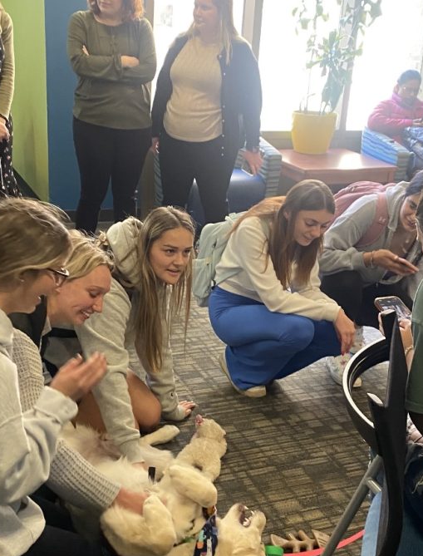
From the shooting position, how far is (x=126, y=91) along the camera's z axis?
3632 millimetres

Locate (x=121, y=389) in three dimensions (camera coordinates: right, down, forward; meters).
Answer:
(-0.26, 0.32, 2.05)

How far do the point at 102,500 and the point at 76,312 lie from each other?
19.8 inches

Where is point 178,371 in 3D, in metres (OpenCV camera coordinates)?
(-0.14, 0.38, 2.91)

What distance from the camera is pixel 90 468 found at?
64.1 inches

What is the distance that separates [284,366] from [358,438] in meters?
0.38

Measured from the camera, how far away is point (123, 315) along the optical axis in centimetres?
218

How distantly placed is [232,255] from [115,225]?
0.55 metres

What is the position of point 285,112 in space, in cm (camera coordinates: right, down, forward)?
(56, -124, 554)

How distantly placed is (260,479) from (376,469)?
786mm

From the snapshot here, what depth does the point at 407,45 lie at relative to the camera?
581cm

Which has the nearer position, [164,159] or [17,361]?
[17,361]

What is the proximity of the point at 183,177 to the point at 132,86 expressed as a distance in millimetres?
520

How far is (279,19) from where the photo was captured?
524 centimetres

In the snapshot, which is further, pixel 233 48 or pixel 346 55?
pixel 346 55

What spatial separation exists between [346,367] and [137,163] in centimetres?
260

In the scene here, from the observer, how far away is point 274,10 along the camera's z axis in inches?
205

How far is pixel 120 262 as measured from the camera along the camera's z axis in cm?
220

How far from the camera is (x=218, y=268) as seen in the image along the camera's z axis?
8.96ft

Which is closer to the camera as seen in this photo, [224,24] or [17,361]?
[17,361]

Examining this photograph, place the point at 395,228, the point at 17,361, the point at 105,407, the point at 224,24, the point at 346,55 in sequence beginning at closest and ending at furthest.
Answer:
the point at 17,361
the point at 105,407
the point at 395,228
the point at 224,24
the point at 346,55

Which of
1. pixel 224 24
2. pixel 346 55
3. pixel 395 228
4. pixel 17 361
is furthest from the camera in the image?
pixel 346 55

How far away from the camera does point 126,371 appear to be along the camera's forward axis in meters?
2.16
